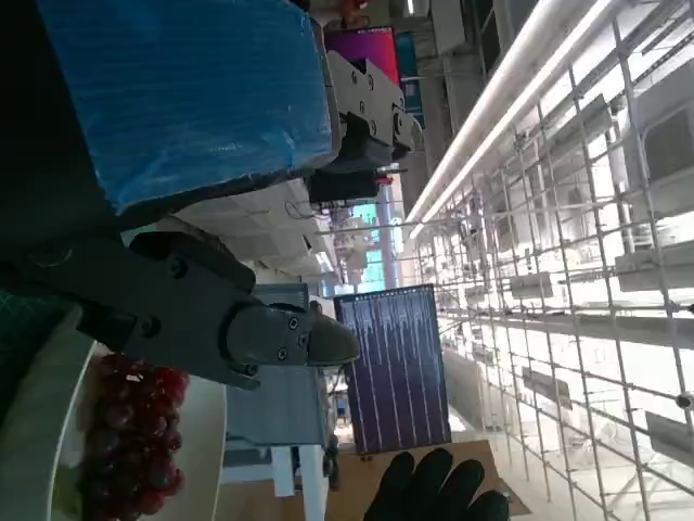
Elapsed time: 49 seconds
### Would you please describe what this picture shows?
A robot gripper is seen up close in a cluttered indoor workspace, with a white container of fruit on one side, a black-gloved hand or black fingers at the bottom, and a metal wire grid along the right.

### Quick check: how far is the spot @ (33, 435) from the surface at (84, 429)?
8.8 cm

### How far away from the viewer does the spot @ (33, 435) sit?
20.3 cm

### how far away is the grapes @ (131, 435) from the camera in this shot
29.1 cm

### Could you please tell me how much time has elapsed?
The elapsed time is 49 seconds.

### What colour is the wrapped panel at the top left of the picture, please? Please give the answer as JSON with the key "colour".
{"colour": "blue"}

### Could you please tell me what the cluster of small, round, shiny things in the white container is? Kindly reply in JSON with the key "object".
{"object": "grapes"}

